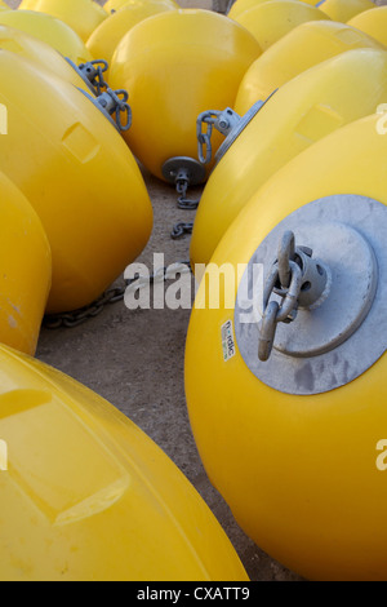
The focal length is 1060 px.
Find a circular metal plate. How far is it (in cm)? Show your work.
Position in the image: (240, 127)
Endpoints: (216, 160), (276, 89)
Apparent span = sqrt((276 - 216)^2 + (160 - 89)^2) = 93 px
True span: about 43.1 cm
Distance = focal length * true span / apparent span = 1060 * 43.1 / 93 = 491.2 cm
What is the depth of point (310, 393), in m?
3.432
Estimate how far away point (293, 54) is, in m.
5.740
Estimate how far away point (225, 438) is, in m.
3.670
